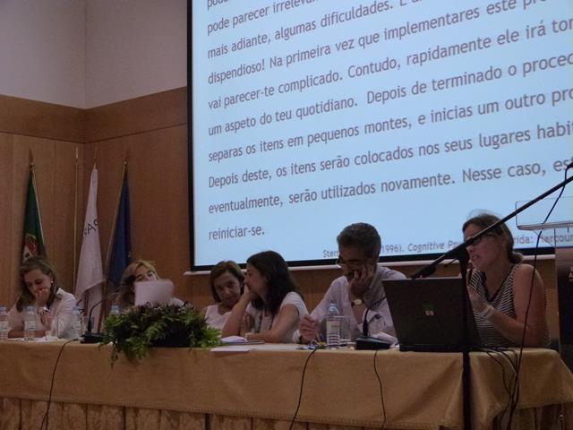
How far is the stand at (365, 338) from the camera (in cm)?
412.0
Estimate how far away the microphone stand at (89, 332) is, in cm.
539.4
